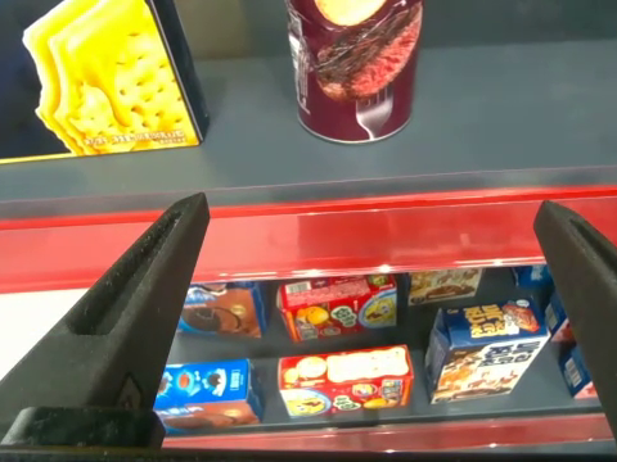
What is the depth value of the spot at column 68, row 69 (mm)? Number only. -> 201
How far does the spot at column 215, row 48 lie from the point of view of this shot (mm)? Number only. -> 300
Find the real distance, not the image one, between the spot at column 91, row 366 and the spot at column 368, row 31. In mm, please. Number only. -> 164
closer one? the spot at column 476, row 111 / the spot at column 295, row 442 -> spot at column 476, row 111
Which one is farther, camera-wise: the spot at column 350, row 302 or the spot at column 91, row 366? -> spot at column 350, row 302
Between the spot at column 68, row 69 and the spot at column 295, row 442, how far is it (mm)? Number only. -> 451
